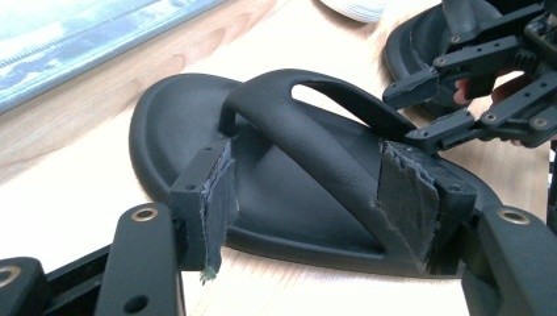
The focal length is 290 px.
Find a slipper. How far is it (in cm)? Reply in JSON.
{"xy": [304, 153], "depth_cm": 14.9}
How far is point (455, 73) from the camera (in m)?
0.202
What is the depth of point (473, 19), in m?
0.297
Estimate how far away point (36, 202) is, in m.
0.151
